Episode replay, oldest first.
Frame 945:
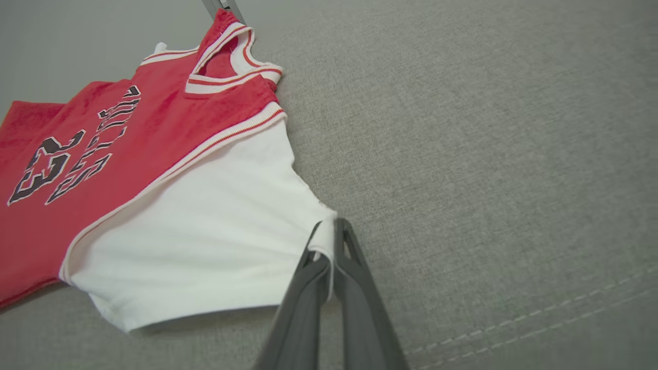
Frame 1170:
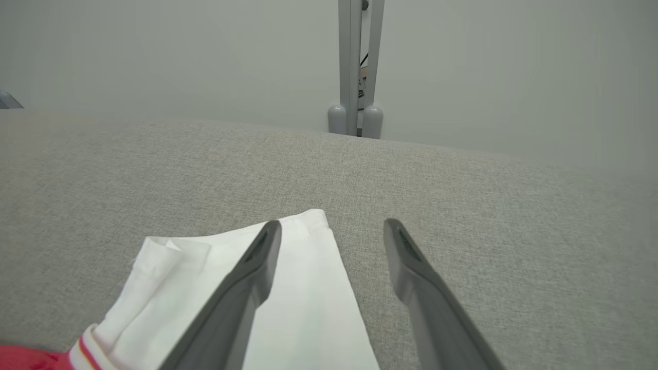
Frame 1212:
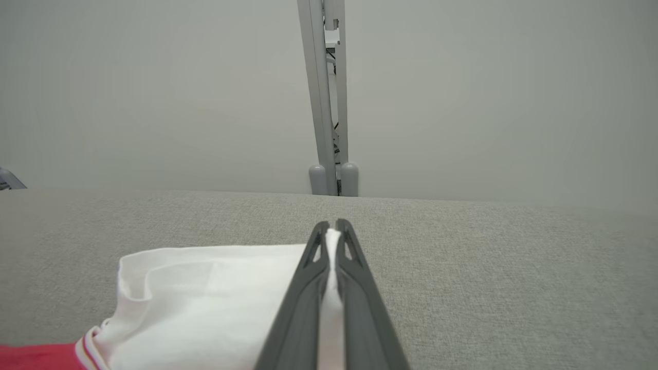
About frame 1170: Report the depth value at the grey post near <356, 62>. Approx. 16.4 inches.
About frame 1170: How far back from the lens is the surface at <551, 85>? Approx. 14.3 inches.
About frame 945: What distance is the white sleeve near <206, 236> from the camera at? Approx. 4.6 inches.
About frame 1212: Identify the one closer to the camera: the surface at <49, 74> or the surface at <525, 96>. The surface at <525, 96>.
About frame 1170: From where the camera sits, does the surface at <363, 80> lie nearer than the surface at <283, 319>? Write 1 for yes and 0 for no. 0
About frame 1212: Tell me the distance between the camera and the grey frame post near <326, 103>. Approx. 17.7 inches.
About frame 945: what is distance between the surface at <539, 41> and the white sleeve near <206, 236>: Approx. 8.8 inches.
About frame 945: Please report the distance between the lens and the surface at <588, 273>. Approx. 3.3 inches.
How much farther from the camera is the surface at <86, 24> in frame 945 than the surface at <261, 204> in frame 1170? 12.6 inches.
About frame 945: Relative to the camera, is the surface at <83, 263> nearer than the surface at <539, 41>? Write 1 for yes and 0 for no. 1
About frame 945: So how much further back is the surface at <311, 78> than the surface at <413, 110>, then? Approx. 2.0 inches.
